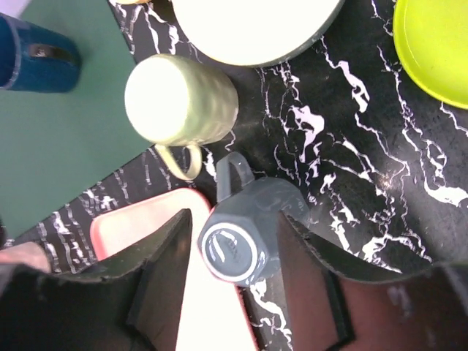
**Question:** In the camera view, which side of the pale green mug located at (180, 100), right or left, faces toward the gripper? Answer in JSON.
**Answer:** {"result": "right"}

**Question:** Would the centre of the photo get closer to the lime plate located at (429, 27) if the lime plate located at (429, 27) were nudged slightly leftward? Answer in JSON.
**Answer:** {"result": "yes"}

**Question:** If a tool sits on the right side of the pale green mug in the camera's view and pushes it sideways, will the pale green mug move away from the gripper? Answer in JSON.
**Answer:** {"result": "yes"}

